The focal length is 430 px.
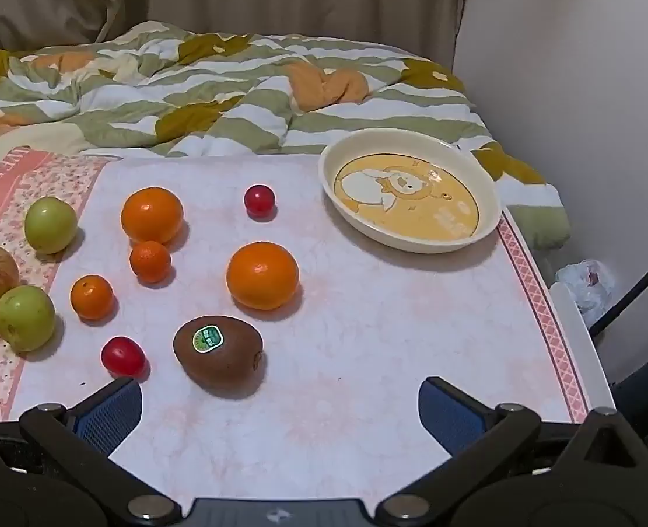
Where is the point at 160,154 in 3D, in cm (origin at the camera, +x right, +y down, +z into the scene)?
(-32.4, -22.2, 81.6)

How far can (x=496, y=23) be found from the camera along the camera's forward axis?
1.099 meters

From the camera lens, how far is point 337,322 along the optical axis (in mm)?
356

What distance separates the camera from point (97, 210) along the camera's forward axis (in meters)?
0.417

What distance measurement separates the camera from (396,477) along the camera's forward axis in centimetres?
27.1

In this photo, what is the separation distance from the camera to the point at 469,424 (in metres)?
0.101

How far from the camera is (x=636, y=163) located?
687 millimetres

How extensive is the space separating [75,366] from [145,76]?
3.361 ft

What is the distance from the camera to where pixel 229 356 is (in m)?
0.283

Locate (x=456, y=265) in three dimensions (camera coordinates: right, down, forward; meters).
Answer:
(0.130, 0.001, 0.415)

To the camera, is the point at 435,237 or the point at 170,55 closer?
the point at 435,237

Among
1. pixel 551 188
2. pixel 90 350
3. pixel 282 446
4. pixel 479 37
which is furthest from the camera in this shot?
pixel 479 37

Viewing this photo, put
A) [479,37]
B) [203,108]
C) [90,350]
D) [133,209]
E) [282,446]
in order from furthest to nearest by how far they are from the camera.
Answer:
[479,37]
[203,108]
[133,209]
[90,350]
[282,446]

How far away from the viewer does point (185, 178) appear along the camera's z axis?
18.21 inches

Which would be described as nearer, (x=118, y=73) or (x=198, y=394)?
(x=198, y=394)

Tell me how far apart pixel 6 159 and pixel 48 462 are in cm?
58.9

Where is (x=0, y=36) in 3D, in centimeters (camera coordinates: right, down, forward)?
(-111.3, -83.1, 107.2)

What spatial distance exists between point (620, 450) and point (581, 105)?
1.007m

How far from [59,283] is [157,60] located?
96.4cm

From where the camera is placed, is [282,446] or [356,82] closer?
[282,446]

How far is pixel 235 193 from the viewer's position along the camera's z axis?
0.453m

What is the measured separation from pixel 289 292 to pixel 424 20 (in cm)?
148.4

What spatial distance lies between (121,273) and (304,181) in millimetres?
222
